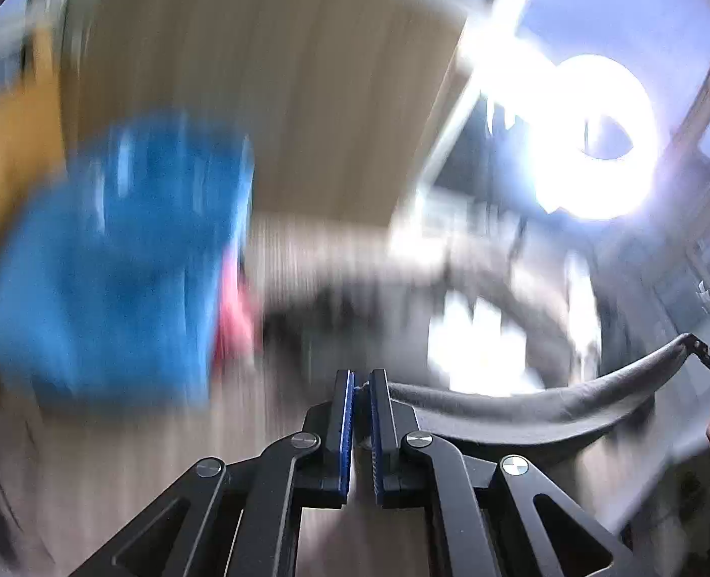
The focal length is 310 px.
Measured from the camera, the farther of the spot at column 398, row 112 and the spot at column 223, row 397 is the spot at column 398, row 112.
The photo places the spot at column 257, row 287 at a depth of 44 cm.
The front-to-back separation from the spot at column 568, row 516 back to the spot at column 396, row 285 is 49 cm.
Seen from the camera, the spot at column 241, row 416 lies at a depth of 32 cm.
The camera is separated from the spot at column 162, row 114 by 36 cm.
